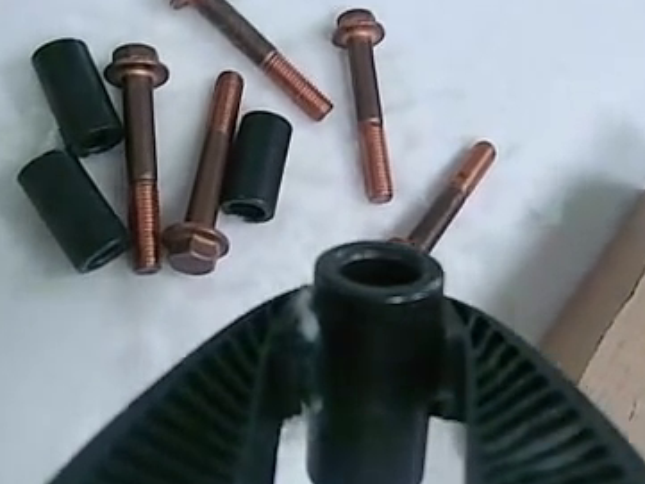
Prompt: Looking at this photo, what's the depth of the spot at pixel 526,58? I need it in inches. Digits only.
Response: 13.4

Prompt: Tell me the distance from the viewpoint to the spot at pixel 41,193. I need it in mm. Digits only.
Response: 243

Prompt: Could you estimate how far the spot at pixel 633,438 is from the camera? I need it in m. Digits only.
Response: 0.285

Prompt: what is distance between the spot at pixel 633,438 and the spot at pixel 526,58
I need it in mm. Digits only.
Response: 161

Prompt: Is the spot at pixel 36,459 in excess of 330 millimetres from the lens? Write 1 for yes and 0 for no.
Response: 0

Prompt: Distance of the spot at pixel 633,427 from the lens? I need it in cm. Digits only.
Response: 28.6

